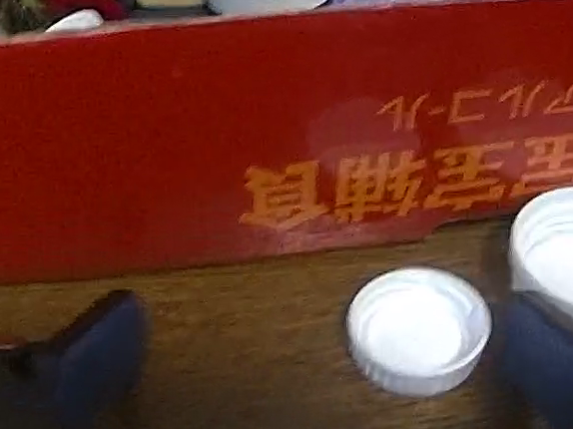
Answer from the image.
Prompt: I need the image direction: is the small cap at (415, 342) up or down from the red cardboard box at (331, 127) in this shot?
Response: Down

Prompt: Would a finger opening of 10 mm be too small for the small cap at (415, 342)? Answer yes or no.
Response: Yes

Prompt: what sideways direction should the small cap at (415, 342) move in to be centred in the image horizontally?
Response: Left

